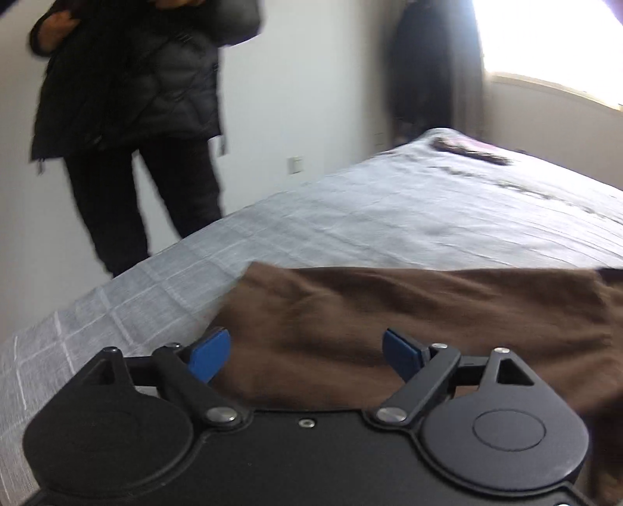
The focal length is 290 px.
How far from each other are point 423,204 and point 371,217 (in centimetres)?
12.5

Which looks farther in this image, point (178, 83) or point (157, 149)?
point (157, 149)

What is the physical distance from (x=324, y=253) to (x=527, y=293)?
0.245m

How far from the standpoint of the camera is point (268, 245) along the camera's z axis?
0.378 m

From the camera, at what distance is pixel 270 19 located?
99.5 centimetres

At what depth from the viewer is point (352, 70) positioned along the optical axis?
4.910 feet

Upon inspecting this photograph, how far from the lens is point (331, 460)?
0.047 metres

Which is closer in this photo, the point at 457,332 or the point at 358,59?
the point at 457,332

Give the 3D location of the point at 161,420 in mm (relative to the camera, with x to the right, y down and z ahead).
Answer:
(-33, 36, 53)

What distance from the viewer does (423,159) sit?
774 millimetres

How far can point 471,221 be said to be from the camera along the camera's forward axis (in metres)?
0.425

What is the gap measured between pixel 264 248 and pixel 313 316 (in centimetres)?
15.2

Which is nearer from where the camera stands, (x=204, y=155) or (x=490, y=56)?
(x=204, y=155)

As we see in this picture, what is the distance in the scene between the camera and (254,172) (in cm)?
128.8

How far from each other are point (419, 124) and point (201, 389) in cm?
229.2

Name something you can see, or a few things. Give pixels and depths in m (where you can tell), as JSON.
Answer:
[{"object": "bed", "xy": [389, 218], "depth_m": 0.429}, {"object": "dark padded coat", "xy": [129, 97]}]

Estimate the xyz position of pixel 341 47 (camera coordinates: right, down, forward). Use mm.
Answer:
(211, -1287, 1364)

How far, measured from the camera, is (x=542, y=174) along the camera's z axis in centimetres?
71.9
